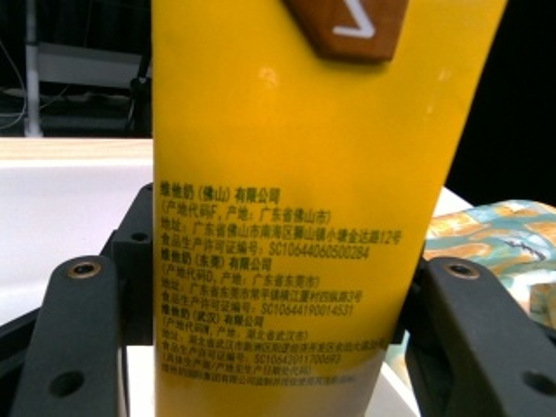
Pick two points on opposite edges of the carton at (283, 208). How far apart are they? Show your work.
Actual size ≈ 5.0 cm
Opposite edges: (153, 208), (433, 208)
Size in pixels = 433 − 153 = 280 px
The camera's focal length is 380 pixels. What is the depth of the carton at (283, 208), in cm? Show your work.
Distance = focal length × actual size ÷ size in pixels = 380 × 5.0 ÷ 280 = 6.8 cm
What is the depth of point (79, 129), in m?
1.666
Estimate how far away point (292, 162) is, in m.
0.062
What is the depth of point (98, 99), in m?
1.961
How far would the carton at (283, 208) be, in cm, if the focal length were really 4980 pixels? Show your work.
Distance = focal length × actual size ÷ size in pixels = 4980 × 5.0 ÷ 280 = 88.9 cm
